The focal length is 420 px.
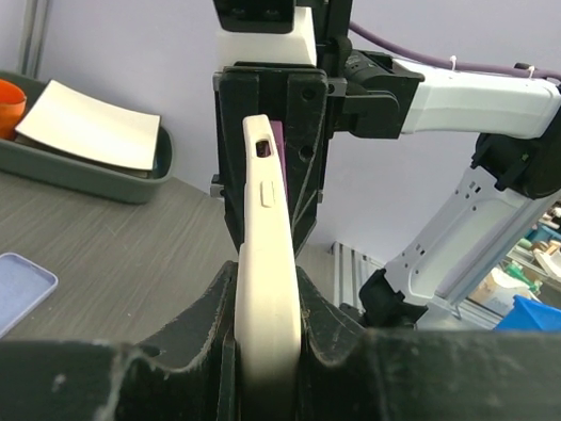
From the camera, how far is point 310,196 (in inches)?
10.46

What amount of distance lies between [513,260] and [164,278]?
38.93 inches

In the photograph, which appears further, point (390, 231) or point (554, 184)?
point (390, 231)

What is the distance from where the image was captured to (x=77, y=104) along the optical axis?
76.4 centimetres

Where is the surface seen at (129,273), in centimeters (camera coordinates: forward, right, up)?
(58.0, -21.1, -8.8)

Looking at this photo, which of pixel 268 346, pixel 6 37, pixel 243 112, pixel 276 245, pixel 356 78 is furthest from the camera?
pixel 6 37

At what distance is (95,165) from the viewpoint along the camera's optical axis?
0.65 meters

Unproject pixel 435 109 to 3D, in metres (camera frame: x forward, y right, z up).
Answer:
(0.386, 0.142, 0.093)

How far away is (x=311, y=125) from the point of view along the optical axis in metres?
0.24

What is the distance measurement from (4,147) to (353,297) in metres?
0.62

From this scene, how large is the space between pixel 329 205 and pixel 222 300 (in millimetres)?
808

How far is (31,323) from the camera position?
1.484 ft

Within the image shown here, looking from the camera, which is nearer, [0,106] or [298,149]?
[298,149]

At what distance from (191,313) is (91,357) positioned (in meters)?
0.06

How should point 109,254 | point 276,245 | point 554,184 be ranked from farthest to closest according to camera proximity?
point 109,254
point 554,184
point 276,245

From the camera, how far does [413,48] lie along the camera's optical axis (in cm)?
73.6

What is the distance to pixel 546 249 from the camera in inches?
53.22

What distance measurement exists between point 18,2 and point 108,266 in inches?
21.11

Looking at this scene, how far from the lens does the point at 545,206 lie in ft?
2.62

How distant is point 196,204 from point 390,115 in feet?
1.75

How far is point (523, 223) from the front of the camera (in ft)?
2.70

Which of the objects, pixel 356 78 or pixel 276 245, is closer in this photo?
pixel 276 245

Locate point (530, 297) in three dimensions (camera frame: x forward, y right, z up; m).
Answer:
(0.985, 0.591, -0.206)
